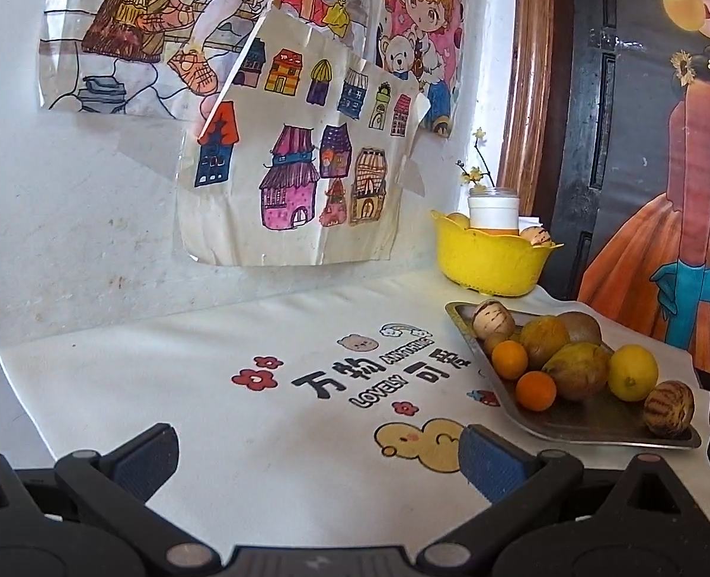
What's the 3D distance the spot at (635, 396) to the spot at (213, 142) in inches? No need to be exact. -> Around 18 inches.
Which is nearer in depth, the spot at (556, 79) or the spot at (213, 142)? -> The spot at (213, 142).
I'd like the distance from the camera to the spot at (312, 213). I need it in inches. No need to be exact. -> 19 inches.
Please report the distance between the lens and the spot at (560, 271). I need it in inches. No need to be exact. -> 37 inches or so.
How long would a straight line from the spot at (560, 271) to the spot at (604, 422) be in inches? No need to be exact. -> Best guess: 27 inches.
Estimate how far from the lens the spot at (76, 421) is. I need it in inches. No need to be exact. -> About 8 inches.
Give me the depth of the spot at (604, 422). I need it in inches. No need to be exact. -> Depth: 12 inches.
